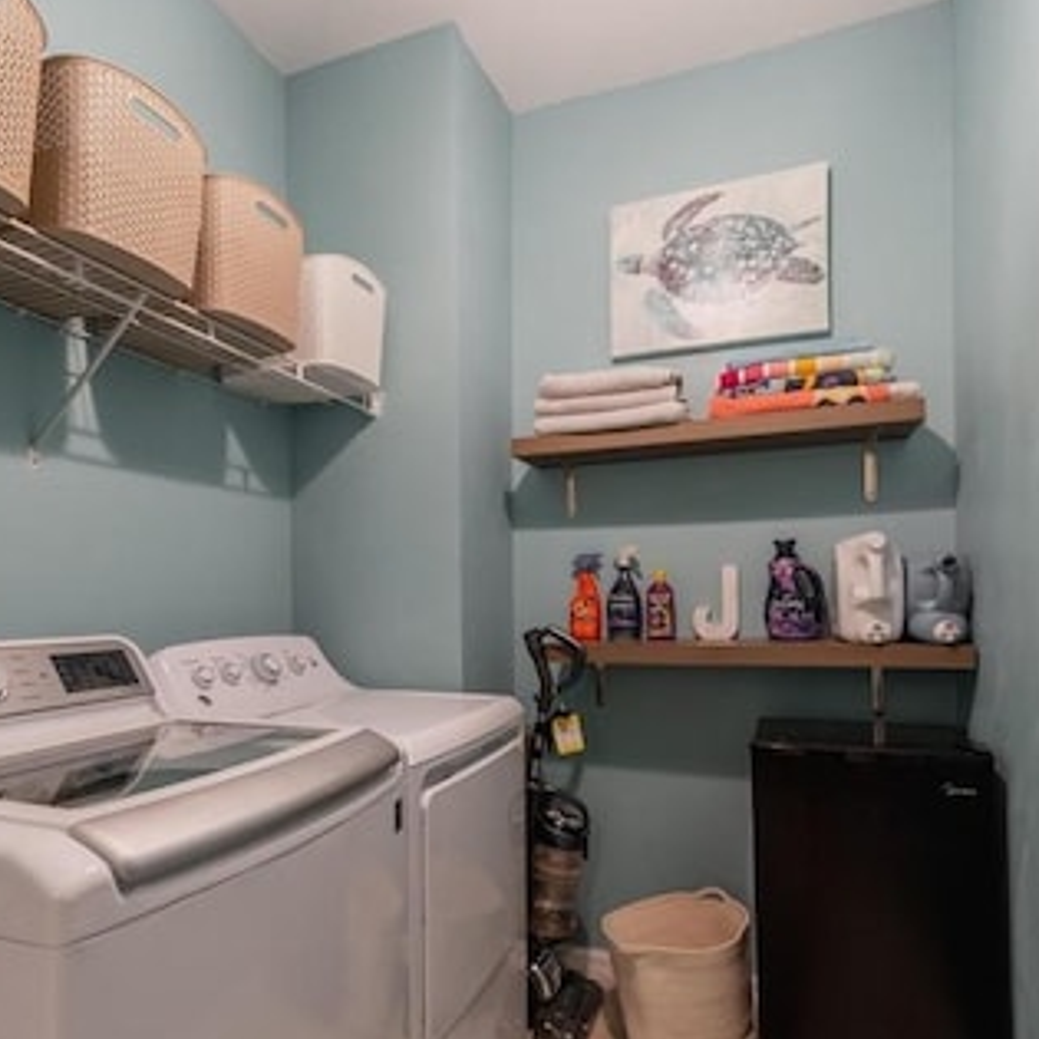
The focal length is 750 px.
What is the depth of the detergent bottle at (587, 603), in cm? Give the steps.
Opposite edges: (585, 552), (585, 643)
Physical size: about 27.2 cm
Apparent size = 643 - 552 = 91 px
Distance from the camera = focal length * physical size / apparent size = 750 * 27.2 / 91 = 224.2 cm
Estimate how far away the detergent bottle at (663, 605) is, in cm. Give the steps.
Opposite edges: (661, 569), (661, 641)
Physical size: about 20.8 cm
Apparent size = 641 - 569 = 72 px
Distance from the camera = focal length * physical size / apparent size = 750 * 20.8 / 72 = 216.7 cm
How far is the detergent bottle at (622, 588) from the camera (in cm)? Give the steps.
Opposite edges: (625, 548), (624, 639)
Physical size: about 26.9 cm
Apparent size = sqrt((625 - 624)^2 + (639 - 548)^2) = 91 px
Distance from the camera = focal length * physical size / apparent size = 750 * 26.9 / 91 = 221.7 cm
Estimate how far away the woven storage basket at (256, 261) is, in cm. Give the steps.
Opposite edges: (259, 183), (244, 334)
Physical size: about 32.7 cm
Apparent size = sqrt((259 - 244)^2 + (334 - 183)^2) = 152 px
Distance from the camera = focal length * physical size / apparent size = 750 * 32.7 / 152 = 161.3 cm
